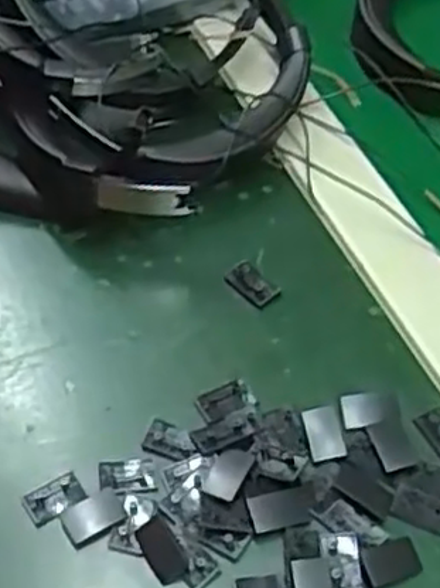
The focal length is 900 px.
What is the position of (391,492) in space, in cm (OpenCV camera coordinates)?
(7.3, 8.4, 38.1)

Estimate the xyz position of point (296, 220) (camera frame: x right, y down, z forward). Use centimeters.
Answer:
(3.9, -3.7, 48.0)

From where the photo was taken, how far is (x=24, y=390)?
410 millimetres

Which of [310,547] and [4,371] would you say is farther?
[4,371]

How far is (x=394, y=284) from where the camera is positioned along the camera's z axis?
1.508 ft

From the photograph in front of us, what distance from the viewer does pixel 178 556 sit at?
1.179ft

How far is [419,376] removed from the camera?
42.2 centimetres

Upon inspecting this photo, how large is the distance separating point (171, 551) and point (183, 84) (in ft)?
0.848

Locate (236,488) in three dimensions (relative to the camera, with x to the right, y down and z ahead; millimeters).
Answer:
(7, 81, 374)

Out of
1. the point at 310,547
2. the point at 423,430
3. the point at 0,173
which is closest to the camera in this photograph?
the point at 310,547

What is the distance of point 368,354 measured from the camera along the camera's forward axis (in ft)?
1.390

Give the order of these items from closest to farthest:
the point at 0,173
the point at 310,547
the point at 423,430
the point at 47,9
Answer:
the point at 310,547 < the point at 423,430 < the point at 0,173 < the point at 47,9

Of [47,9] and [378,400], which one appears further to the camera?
[47,9]

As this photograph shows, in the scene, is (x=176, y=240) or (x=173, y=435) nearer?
(x=173, y=435)

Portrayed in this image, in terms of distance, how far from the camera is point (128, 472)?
0.382m

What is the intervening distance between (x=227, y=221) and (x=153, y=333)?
8.0 cm

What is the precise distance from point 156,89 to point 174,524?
244 mm

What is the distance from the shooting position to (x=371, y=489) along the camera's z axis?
380mm

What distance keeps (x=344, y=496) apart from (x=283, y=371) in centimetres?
6.8

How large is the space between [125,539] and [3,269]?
0.161 meters

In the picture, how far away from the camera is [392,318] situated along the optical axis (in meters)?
0.447

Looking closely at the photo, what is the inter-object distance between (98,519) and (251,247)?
0.165m

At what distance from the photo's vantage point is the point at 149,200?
43.5 centimetres
